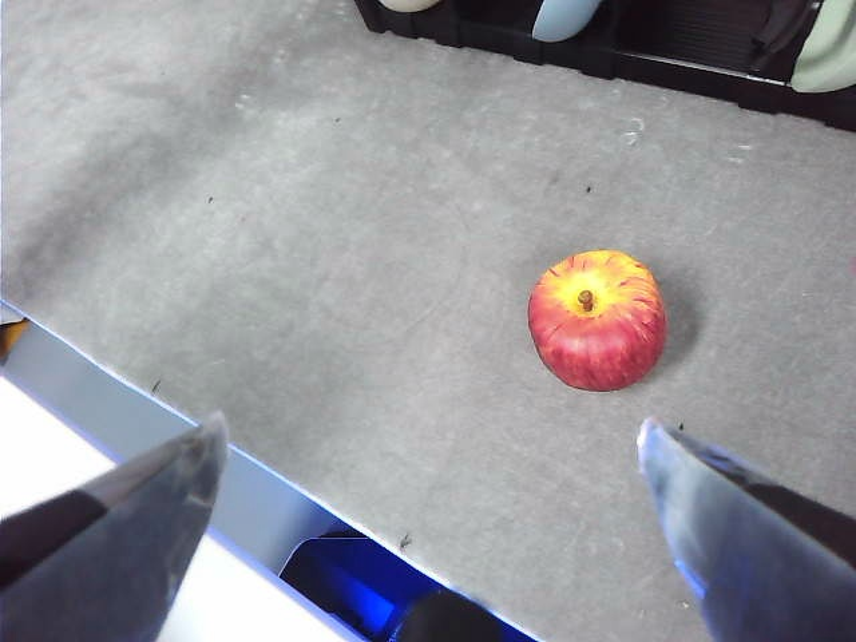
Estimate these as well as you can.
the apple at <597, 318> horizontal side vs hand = Right
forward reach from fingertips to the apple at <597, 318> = 16.2 centimeters
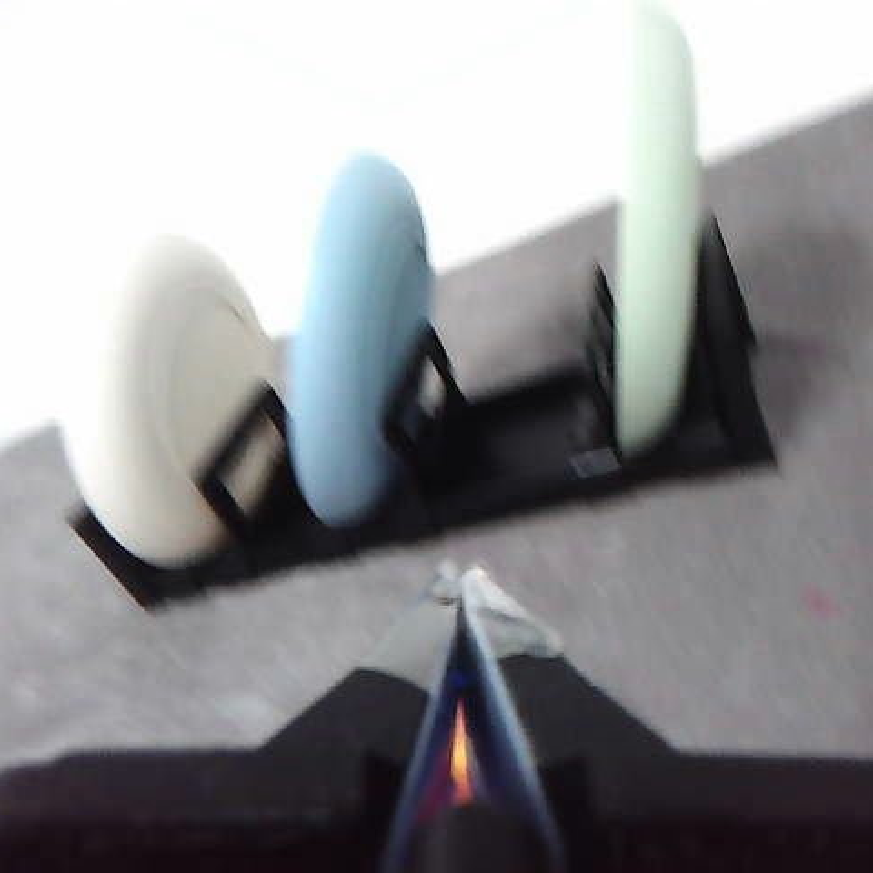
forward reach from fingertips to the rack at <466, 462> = 34.3 centimeters
